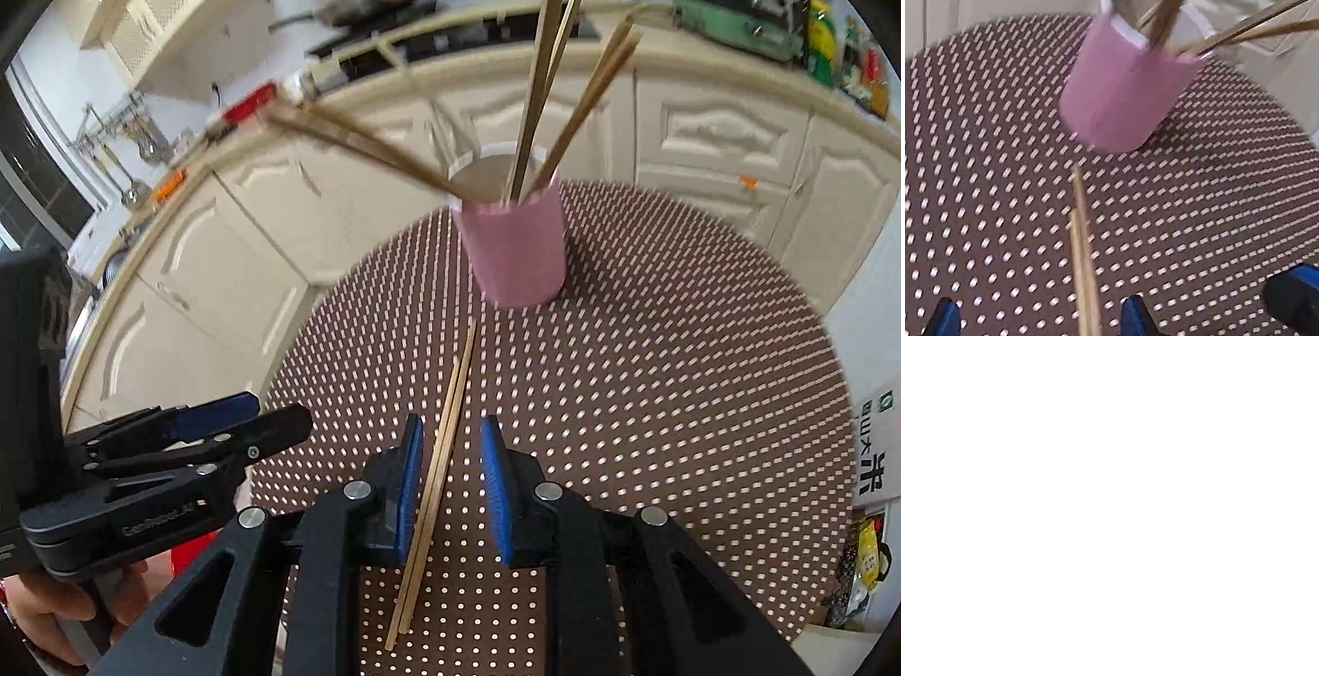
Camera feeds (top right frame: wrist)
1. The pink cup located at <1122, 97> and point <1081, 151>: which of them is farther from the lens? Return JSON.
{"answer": "point <1081, 151>"}
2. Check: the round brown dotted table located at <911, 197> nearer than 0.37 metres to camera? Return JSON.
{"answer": true}
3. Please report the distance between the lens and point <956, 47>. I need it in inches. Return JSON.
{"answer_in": 12.1}
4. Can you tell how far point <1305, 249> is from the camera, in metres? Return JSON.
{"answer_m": 0.339}
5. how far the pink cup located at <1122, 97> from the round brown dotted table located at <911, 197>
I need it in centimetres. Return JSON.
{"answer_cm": 15.4}
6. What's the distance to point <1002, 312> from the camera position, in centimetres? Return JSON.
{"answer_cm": 21.4}
